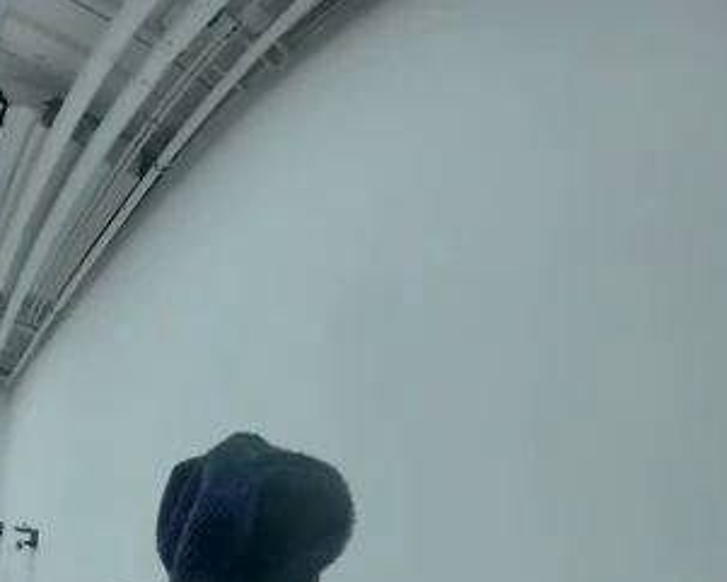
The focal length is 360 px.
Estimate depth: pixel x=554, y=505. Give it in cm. Around 34.2 centimetres.
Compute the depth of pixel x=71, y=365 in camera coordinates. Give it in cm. Somewhere near 134.0 centimetres.
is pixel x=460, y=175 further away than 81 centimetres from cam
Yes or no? no
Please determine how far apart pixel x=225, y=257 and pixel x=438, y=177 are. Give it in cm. They're about 54.0 centimetres apart.
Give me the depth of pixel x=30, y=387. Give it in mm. Pixel x=30, y=387 sits about 1780 millimetres away.
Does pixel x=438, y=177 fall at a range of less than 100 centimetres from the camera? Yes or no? yes
